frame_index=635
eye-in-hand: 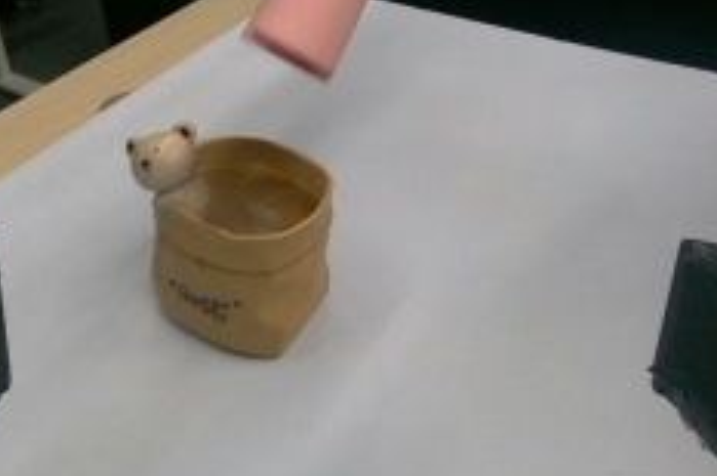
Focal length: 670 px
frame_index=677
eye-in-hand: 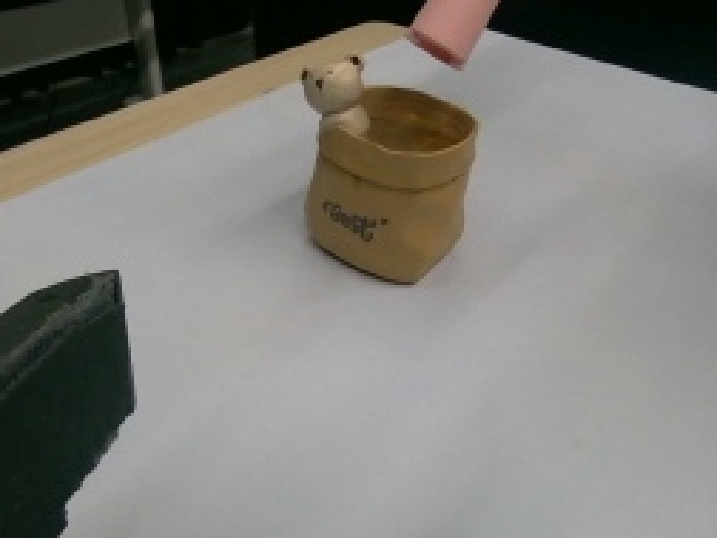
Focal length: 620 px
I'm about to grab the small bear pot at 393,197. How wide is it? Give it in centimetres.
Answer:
7.5 cm
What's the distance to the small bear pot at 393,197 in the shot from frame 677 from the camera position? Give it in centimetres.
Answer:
29.0 cm
